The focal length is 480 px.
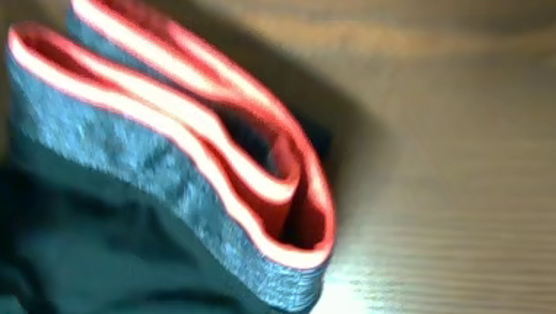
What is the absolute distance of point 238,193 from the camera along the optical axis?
0.23 metres

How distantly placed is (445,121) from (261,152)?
9.7 centimetres

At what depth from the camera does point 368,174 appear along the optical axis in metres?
0.25

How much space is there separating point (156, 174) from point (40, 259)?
8.9 centimetres

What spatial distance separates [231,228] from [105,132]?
0.280ft

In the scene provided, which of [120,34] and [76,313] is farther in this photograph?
[76,313]

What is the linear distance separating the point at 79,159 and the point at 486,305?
235mm

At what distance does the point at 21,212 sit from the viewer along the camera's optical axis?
28.4 cm

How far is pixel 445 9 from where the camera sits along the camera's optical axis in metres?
0.24

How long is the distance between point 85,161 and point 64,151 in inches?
0.50

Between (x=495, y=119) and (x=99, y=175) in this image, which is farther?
(x=99, y=175)

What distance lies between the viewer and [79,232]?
27.3 centimetres

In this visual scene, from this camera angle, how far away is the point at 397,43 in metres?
0.25

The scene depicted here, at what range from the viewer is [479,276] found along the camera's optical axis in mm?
240

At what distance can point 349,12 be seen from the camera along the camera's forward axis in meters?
0.25

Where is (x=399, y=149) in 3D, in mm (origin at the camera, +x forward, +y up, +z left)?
(248, 4, -64)

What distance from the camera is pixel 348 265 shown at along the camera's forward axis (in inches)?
10.03

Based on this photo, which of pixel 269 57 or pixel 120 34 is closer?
pixel 120 34

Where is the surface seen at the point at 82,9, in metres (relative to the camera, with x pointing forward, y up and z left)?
(0.243, 0.072, 0.095)

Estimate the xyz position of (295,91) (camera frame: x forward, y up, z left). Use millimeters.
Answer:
(259, 35, -10)
